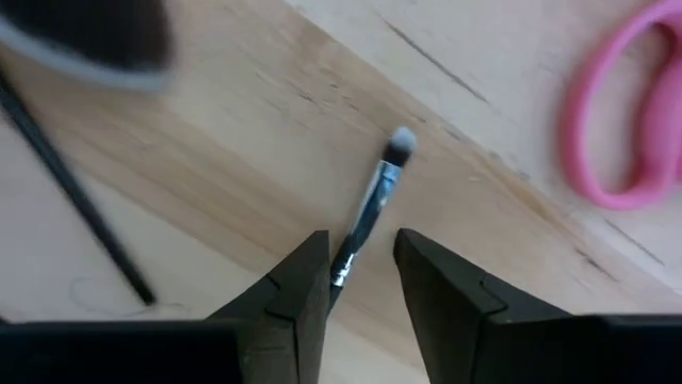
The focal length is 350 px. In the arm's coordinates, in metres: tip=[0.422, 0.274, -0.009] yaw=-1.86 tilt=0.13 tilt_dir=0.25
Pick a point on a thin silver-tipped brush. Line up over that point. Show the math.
Thin silver-tipped brush: at (401, 145)
Spot straight below the gripper: (372, 237)
Gap right in the image ≈ 0.008 m
Gap up in the image ≈ 0.032 m
Image right, in the arm's axes = (cos(yaw), sin(yaw)) = (cos(-1.86), sin(-1.86)) = (-0.285, -0.958)
Image up, in the arm's axes = (-sin(yaw), cos(yaw)) = (0.958, -0.285)
Move = gap right × image right + gap up × image up = 0.008 × (-0.285, -0.958) + 0.032 × (0.958, -0.285) = (0.028, -0.017) m
New position = tip + move = (0.422, 0.274) + (0.028, -0.017) = (0.450, 0.257) m
Distance to move = √(0.028² + (-0.017)²) = 0.033 m
Lined up already (within 0.02 m)? 0.033 ≥ 0.02, so no
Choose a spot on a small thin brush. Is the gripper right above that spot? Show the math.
Small thin brush: at (27, 126)
Spot straight below the gripper: (372, 237)
Gap right in the image ≈ -0.105 m
Gap up in the image ≈ 0.039 m
Image right, in the arm's axes = (cos(yaw), sin(yaw)) = (cos(-1.86), sin(-1.86)) = (-0.285, -0.958)
Image up, in the arm's axes = (-sin(yaw), cos(yaw)) = (0.958, -0.285)
Move = gap right × image right + gap up × image up = -0.105 × (-0.285, -0.958) + 0.039 × (0.958, -0.285) = (0.067, 0.089) m
New position = tip + move = (0.422, 0.274) + (0.067, 0.089) = (0.489, 0.363) m
Distance to move = √(0.067² + 0.089²) = 0.111 m
Lined up (within 0.02 m)? 0.111 ≥ 0.02, so no
